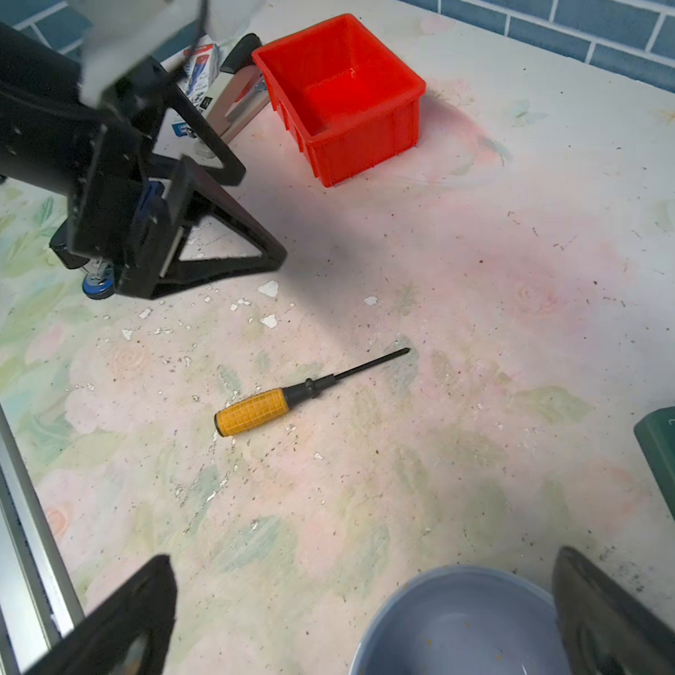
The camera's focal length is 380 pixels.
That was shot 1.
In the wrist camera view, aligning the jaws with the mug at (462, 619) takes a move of 63 mm right and 140 mm down.
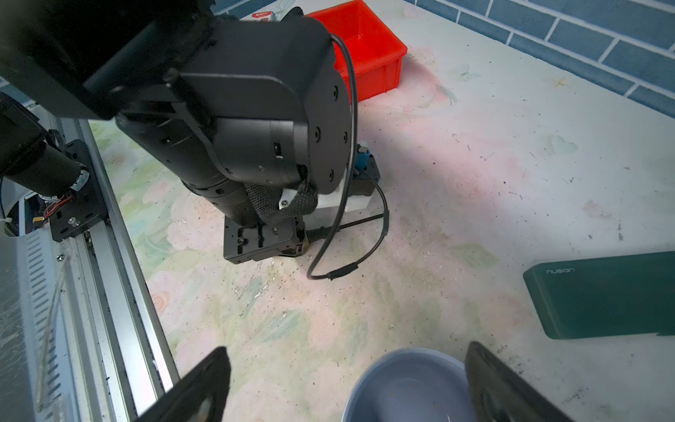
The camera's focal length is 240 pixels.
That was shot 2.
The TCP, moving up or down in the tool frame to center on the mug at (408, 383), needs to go 140 mm down.
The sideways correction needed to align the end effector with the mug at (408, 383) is 64 mm right.
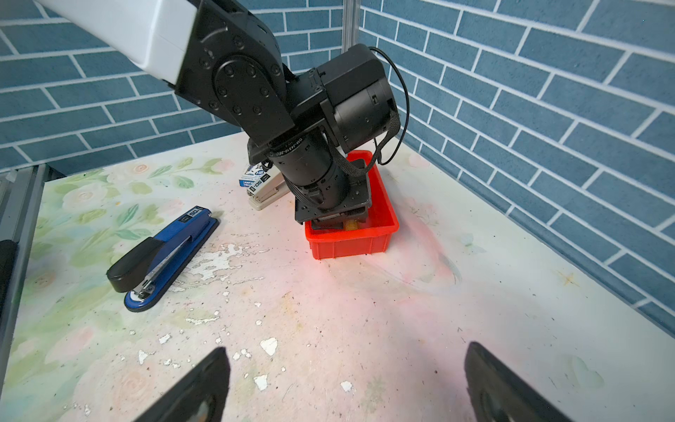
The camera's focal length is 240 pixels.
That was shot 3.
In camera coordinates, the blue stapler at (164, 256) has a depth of 319 mm.
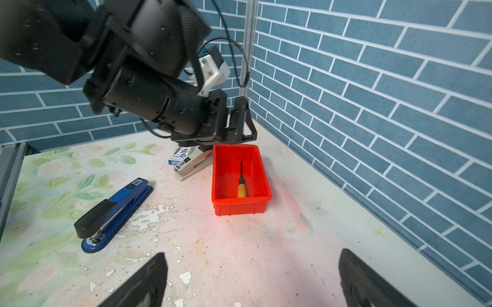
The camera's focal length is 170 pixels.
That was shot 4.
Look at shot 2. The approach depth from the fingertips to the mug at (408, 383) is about 70 mm.
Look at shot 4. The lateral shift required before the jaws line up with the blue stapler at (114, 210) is 261 mm left.
